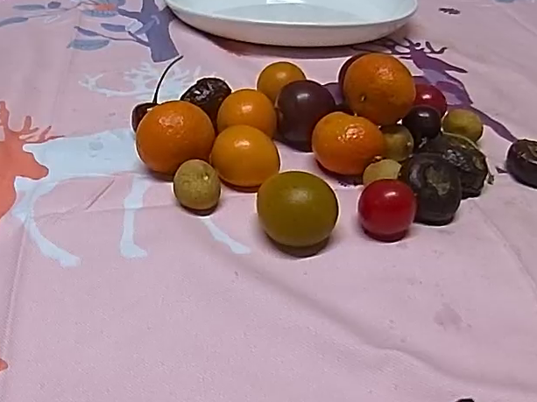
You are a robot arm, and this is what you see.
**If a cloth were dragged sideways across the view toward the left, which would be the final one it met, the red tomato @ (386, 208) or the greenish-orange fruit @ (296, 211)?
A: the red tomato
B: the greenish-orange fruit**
B

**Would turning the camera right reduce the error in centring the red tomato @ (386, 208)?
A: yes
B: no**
A

